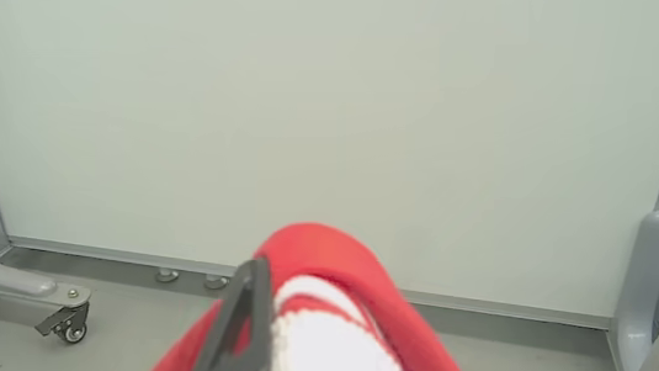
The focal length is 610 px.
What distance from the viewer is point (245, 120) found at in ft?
2.487

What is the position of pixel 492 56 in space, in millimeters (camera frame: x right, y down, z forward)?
(170, -135, 673)

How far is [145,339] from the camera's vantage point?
0.818 m

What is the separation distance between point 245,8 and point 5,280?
19.66 inches

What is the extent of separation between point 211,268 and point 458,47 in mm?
451

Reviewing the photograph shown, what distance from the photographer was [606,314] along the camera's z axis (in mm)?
773

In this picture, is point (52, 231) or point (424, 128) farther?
point (52, 231)

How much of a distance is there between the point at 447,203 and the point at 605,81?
210 millimetres

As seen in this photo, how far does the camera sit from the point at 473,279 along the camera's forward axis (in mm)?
789

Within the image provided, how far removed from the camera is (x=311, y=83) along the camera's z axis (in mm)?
722

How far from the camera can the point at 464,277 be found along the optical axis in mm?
791

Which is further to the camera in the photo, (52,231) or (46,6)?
(52,231)

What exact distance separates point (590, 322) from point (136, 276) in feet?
2.183

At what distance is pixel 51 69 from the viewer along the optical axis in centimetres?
78.0

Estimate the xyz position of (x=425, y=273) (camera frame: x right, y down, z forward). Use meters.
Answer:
(0.124, 0.115, 0.800)

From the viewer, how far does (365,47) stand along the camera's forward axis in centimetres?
69.4

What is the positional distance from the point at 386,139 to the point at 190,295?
0.405m

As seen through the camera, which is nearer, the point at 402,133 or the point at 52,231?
the point at 402,133

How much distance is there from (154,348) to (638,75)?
0.660m

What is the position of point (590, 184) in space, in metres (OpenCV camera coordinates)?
(0.288, 0.000, 0.709)

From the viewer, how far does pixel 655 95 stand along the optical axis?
659mm
